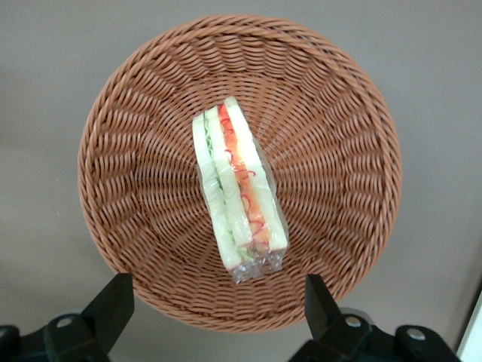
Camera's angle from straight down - 11°
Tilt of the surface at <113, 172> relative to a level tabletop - 59°
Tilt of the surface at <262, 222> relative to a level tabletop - 37°
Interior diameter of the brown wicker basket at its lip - 272mm
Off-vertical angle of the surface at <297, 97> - 81°
